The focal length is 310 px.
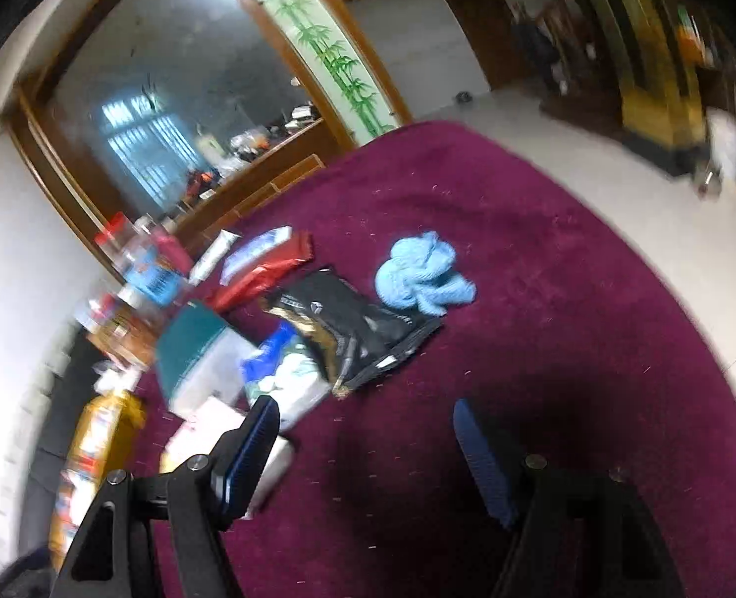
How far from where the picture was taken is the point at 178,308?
50.5cm

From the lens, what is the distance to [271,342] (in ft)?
0.705

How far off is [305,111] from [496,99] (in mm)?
3291

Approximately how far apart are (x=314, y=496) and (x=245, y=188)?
47.89 inches

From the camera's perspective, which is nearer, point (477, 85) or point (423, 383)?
point (423, 383)

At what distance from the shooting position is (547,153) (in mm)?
1630

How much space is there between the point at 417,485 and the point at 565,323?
0.364 feet

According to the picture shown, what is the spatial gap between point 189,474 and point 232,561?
0.135 meters

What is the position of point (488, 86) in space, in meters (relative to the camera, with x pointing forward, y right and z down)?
(3.300, 1.695, -3.054)

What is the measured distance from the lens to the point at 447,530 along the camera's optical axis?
0.098 meters

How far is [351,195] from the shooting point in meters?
0.425

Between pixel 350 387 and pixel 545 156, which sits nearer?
pixel 350 387

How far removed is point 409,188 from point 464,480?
0.313 m

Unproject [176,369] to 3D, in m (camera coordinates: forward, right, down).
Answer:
(0.210, -0.158, 0.056)

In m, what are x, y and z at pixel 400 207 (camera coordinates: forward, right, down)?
(0.320, 0.035, -0.100)

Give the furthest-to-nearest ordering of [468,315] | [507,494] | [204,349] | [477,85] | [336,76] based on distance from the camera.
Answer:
1. [477,85]
2. [336,76]
3. [204,349]
4. [468,315]
5. [507,494]

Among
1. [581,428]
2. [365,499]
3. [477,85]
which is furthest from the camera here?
[477,85]

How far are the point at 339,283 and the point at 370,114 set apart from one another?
3.915 ft

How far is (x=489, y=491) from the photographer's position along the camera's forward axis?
0.068 m

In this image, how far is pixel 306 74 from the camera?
892 mm

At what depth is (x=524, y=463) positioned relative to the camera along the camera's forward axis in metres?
0.066

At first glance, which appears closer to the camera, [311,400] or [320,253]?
[311,400]

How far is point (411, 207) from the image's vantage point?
30.7cm
